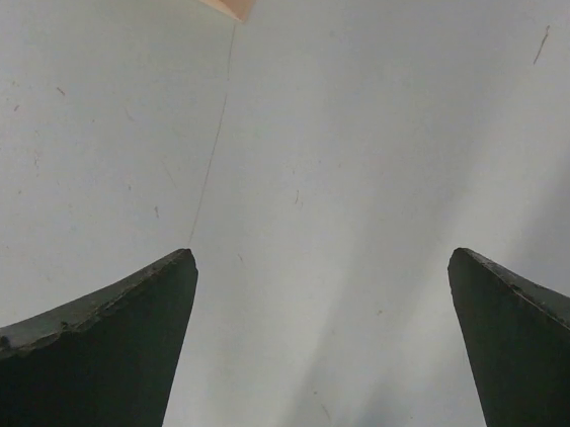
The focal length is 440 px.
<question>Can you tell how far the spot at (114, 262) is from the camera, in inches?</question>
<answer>13.7 inches.</answer>
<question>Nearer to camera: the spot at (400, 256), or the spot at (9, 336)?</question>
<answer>The spot at (9, 336).</answer>
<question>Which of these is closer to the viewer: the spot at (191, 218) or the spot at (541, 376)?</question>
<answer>The spot at (541, 376).</answer>
